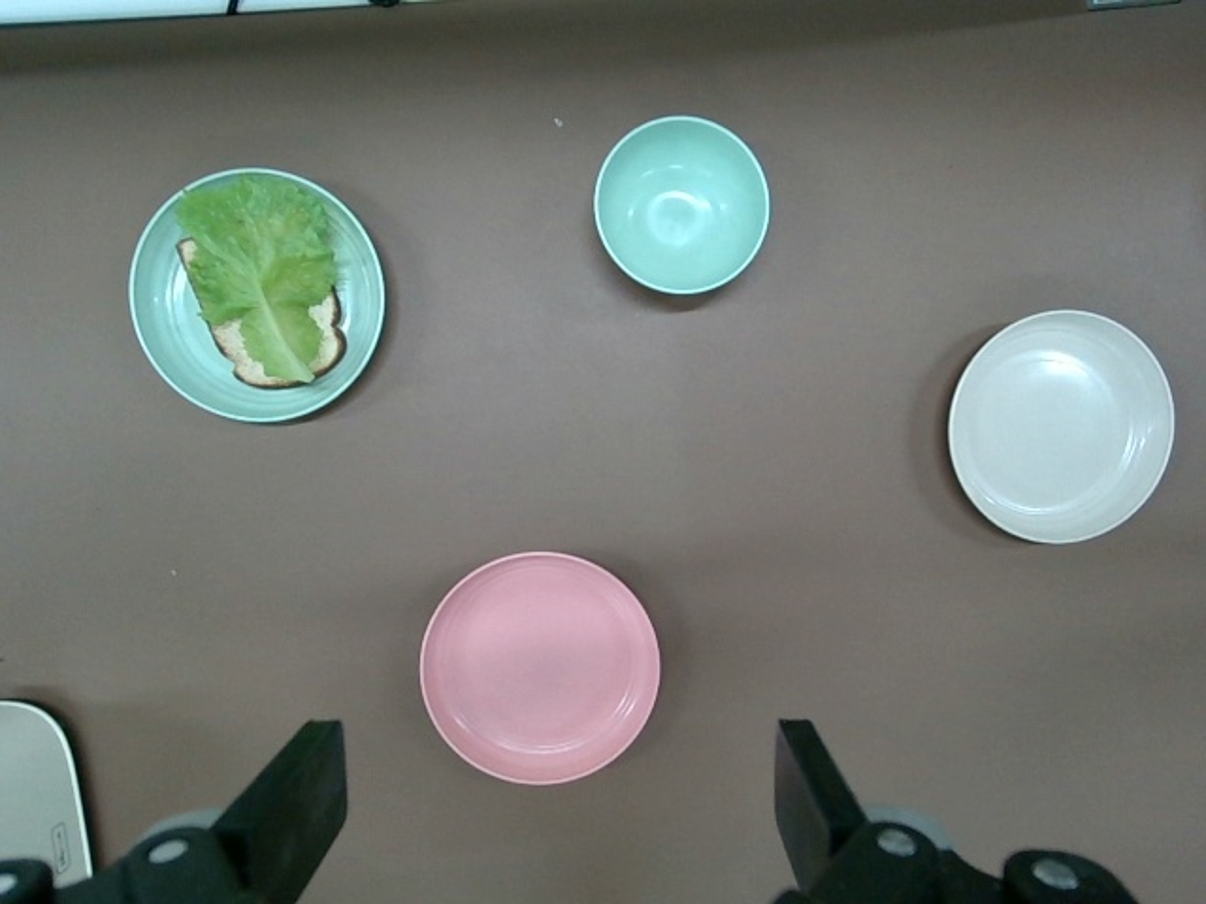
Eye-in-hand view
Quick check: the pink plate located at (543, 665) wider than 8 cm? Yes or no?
yes
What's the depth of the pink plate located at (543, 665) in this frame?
62.5 cm
